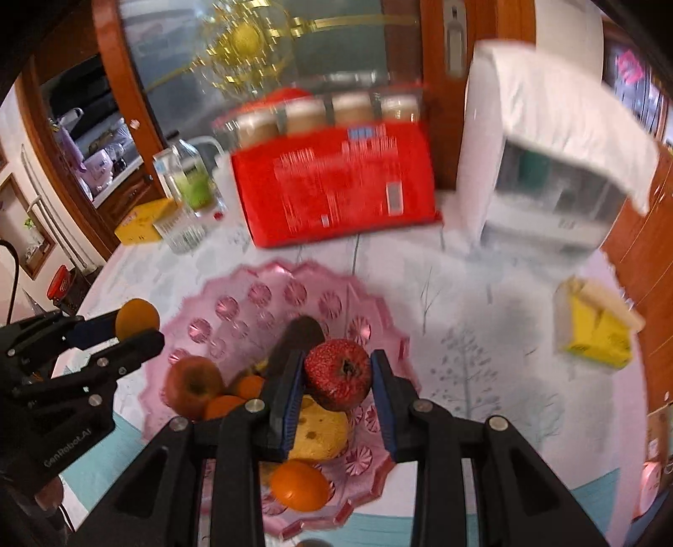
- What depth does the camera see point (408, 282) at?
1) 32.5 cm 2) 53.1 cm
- 1)
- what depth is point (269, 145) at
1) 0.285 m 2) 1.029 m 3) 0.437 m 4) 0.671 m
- 1)
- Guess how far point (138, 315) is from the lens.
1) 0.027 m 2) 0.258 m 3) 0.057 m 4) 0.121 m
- 4)
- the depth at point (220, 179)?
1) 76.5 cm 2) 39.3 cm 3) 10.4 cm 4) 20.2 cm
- 2)
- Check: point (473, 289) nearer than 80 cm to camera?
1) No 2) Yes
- 2)
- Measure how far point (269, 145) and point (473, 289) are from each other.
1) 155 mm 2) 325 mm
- 2)
